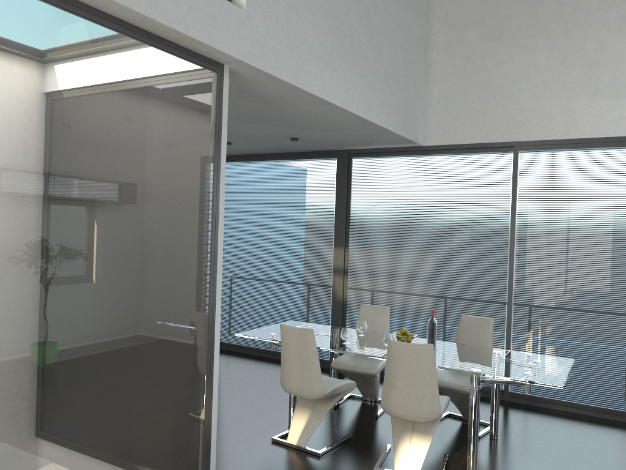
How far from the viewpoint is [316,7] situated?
13.1ft

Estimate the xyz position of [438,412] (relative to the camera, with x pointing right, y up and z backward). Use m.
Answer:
(0.87, -1.22, -3.75)

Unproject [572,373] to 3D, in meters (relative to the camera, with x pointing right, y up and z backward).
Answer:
(2.56, -1.37, -5.35)

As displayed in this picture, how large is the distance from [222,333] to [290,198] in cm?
214

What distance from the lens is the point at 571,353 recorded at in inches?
211

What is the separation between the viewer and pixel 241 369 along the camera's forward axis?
6522 mm

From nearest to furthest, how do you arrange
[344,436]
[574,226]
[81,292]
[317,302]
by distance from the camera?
[81,292] < [344,436] < [574,226] < [317,302]

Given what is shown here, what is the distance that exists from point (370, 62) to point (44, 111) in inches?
124

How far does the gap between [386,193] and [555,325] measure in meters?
2.28

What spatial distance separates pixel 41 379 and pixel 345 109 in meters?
3.02

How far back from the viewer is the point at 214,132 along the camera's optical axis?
3282mm

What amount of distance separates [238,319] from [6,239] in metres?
5.37

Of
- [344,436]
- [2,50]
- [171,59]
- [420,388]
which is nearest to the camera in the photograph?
[2,50]

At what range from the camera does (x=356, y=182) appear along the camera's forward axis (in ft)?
21.5

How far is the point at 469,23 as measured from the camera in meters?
5.89

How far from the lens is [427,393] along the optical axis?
3732 mm

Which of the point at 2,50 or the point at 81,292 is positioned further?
the point at 81,292

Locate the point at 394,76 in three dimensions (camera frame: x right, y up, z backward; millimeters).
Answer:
(801, 1552, -5323)

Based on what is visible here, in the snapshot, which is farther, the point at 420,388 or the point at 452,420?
the point at 452,420

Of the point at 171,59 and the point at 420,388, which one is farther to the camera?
the point at 420,388

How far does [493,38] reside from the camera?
227 inches

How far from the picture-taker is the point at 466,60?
19.4ft

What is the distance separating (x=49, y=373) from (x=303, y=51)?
2630 mm
